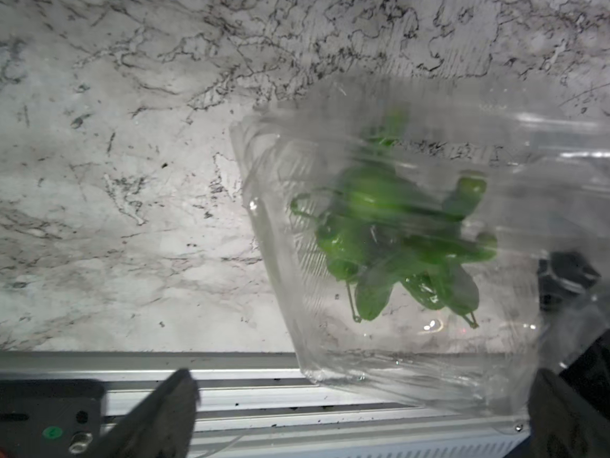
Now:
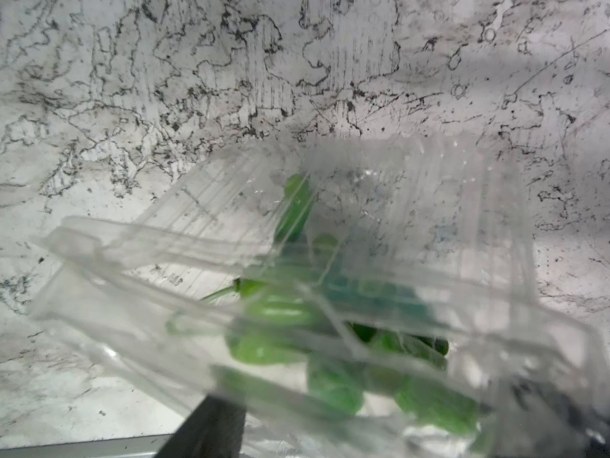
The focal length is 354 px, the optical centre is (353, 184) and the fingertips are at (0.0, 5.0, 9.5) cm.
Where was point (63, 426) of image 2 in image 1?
[118, 333]
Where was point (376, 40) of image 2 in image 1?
[478, 49]
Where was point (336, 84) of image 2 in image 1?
[443, 73]
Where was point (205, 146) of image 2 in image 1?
[337, 97]
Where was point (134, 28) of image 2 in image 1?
out of view
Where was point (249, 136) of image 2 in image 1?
[371, 97]
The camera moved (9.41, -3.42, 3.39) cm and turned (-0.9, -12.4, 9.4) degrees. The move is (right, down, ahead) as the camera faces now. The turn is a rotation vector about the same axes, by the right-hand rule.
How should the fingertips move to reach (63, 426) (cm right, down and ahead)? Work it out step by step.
In image 1: (118, 333)
Lens distortion: small
Without the rotation = (118, 333) rotated by (0.9, 12.4, -9.4) degrees = (240, 339)
Shift in x = 240 - 63 = 177 px
Pixels from centre = 240 - 353 = -113 px
Depth = (focal length · move right - pixels from centre · move ahead) / shift = (354 · 9.41 - (-113) · 3.39) / 177 = (3331.14 - (-383.07)) / 177 = 3714.21 / 177 = 21.0 cm
Right of the camera ≈ -17.3 cm
Down from the camera ≈ 13.4 cm
From the fingertips = (right, down, depth) - fingertips = (-17.3, 13.4, 21.0) - (0.0, 5.0, 9.5) = (-17.3, 8.4, 11.5) cm
Between the fingers? no
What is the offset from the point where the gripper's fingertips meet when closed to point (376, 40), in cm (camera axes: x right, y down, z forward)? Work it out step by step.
In image 1: (478, 49)
Lens distortion: small
Without the rotation = (478, 49) rotated by (0.9, 12.4, -9.4) degrees = (545, 1)
Shift in x = 545 - 376 = 169 px
Pixels from centre = 545 - 353 = 192 px
Depth = (focal length · move right - pixels from centre · move ahead) / shift = (354 · 9.41 - 192 · 3.39) / 169 = (3331.14 - 650.88) / 169 = 2680.26 / 169 = 15.9 cm
Right of the camera ≈ 1.0 cm
Down from the camera ≈ -6.0 cm
From the fingertips = (right, down, depth) - fingertips = (1.0, -6.0, 15.9) - (0.0, 5.0, 9.5) = (1.0, -11.0, 6.4) cm
Between the fingers? no
